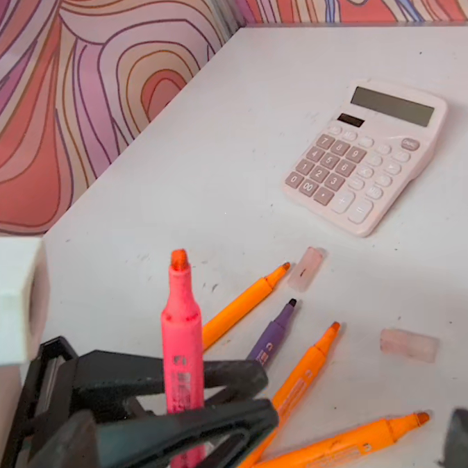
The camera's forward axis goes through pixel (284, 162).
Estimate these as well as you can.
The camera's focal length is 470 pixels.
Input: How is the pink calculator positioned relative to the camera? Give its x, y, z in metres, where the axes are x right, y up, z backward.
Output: [0.105, 0.018, -0.452]
